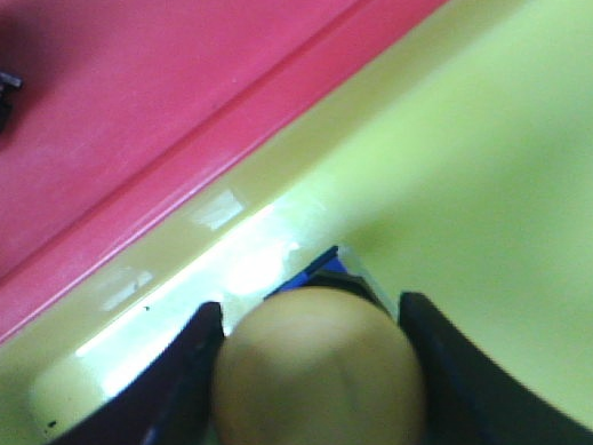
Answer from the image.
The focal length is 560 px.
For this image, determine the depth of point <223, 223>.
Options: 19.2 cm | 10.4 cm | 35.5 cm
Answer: 19.2 cm
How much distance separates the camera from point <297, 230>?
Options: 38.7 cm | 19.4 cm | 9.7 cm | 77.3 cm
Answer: 19.4 cm
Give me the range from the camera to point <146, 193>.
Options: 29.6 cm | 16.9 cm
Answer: 16.9 cm
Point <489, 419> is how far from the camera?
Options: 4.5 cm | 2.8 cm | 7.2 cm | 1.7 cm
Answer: 7.2 cm
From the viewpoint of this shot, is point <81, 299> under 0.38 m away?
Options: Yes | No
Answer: Yes
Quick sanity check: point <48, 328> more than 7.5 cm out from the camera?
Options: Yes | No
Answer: Yes
